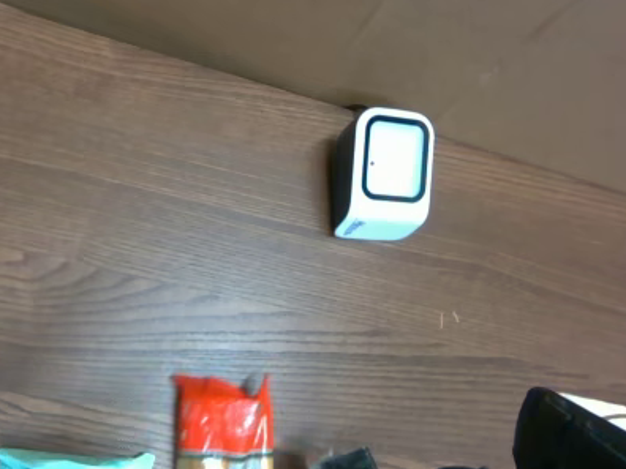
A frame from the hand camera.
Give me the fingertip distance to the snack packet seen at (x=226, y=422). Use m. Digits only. 0.403
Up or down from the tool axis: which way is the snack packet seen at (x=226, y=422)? down
